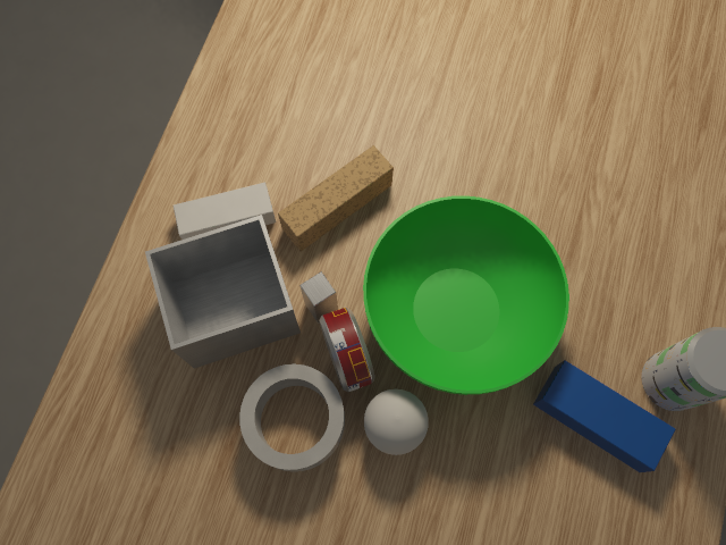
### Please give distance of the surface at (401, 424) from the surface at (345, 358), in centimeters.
8.5

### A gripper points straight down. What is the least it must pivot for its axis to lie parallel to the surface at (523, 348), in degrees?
43

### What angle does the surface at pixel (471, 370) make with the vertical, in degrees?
50

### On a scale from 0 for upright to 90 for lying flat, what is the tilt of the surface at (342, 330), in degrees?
74

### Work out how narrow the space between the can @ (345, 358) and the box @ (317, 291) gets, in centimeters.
0.6

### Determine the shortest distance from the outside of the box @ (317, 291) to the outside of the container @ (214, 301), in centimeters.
1.4

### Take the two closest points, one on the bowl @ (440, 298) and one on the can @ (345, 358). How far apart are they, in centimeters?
1.0

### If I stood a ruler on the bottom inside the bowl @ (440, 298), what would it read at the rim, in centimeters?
7.6

